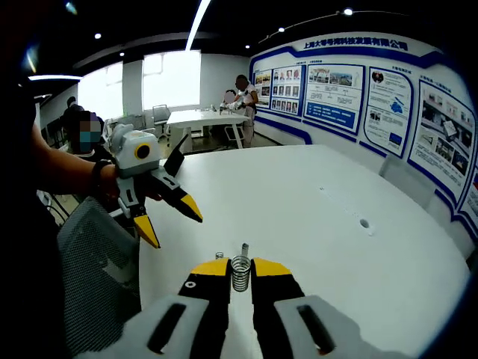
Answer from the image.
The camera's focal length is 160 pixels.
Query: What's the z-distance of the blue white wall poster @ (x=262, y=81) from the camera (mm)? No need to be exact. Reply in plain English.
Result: Roughly 3559 millimeters.
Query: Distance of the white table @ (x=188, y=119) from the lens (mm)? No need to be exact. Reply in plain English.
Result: The white table @ (x=188, y=119) sits about 2065 millimeters away.
